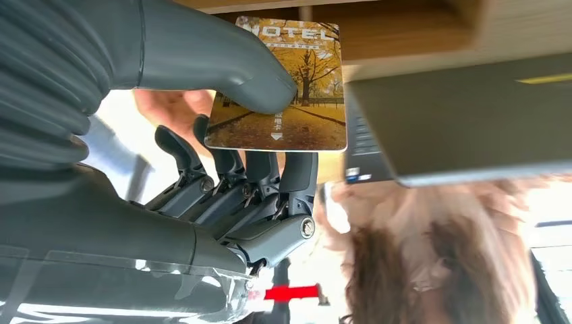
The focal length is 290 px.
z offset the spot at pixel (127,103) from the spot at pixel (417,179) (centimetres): 25.4
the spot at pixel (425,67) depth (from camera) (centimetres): 35.4
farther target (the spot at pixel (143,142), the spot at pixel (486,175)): spot at pixel (143,142)
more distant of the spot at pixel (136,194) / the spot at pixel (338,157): spot at pixel (136,194)
